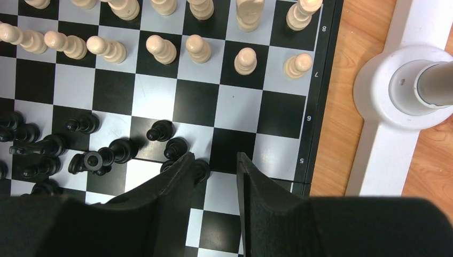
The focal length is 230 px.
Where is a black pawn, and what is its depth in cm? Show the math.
Position in the image: (85, 125)
Opposite edges: (69, 131), (98, 119)
Apparent span = sqrt((98 - 69)^2 + (131 - 119)^2) = 31 px
Real span ≈ 2.2 cm
Depth = focal length * real span / apparent span = 230 * 2.2 / 31 = 16.3 cm
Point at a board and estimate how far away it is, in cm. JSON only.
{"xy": [252, 114], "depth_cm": 16.9}
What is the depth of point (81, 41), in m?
0.166
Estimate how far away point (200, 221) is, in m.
0.179
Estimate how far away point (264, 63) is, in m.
0.165
